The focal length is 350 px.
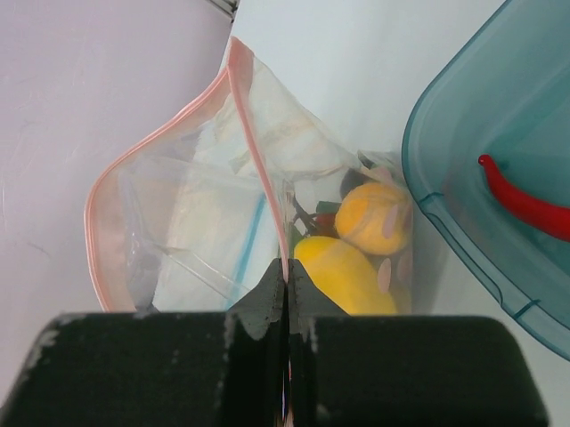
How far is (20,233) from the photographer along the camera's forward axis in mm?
600

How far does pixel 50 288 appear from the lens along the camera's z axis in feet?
2.130

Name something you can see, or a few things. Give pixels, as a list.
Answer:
- orange fruit [378, 218]
- pink zipper [257, 160]
- red chili [525, 205]

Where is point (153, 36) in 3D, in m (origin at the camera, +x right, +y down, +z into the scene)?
(-0.276, -0.313, 0.677)

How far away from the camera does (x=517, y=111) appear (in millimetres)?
300

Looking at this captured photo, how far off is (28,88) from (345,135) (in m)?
0.536

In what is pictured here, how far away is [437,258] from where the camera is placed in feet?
1.099

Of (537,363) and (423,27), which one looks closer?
(537,363)

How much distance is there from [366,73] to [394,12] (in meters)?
0.079

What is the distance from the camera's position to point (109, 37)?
2.059 feet

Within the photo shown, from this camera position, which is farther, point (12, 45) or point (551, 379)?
point (12, 45)

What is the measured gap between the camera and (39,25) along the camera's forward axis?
560mm

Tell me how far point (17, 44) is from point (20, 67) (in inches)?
1.34

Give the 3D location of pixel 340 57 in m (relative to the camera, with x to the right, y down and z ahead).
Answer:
(0.066, -0.193, 0.481)

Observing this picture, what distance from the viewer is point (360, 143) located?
1.414 feet

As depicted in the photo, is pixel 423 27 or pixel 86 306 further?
pixel 86 306

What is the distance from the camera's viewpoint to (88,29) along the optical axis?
60.5 centimetres

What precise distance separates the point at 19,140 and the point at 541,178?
73.8 centimetres
